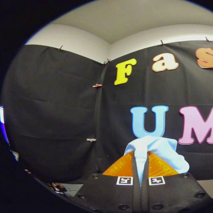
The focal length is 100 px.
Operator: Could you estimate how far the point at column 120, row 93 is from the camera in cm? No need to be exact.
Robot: 100 cm
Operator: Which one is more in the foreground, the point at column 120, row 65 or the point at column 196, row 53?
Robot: the point at column 196, row 53
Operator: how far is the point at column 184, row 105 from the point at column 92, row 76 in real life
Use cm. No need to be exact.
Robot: 117 cm
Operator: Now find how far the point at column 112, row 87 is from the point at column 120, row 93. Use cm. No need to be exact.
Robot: 17 cm
